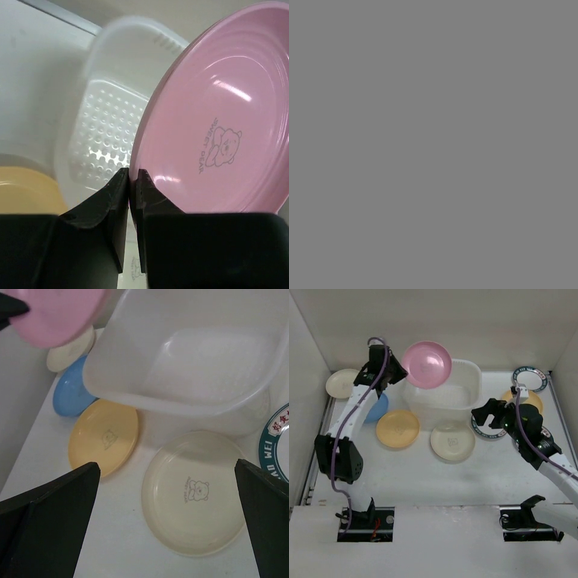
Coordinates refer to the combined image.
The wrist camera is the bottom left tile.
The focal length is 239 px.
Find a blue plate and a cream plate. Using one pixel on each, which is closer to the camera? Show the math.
Blue plate: at (71, 394), depth ≈ 66.7 cm
Cream plate: at (192, 490), depth ≈ 40.2 cm
Comparison: 40.2 < 66.7
Answer: cream plate
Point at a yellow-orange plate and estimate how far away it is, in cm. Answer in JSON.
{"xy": [105, 436], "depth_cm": 54.3}
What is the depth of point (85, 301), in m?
0.26
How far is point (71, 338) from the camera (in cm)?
26.8
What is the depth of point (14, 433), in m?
0.75
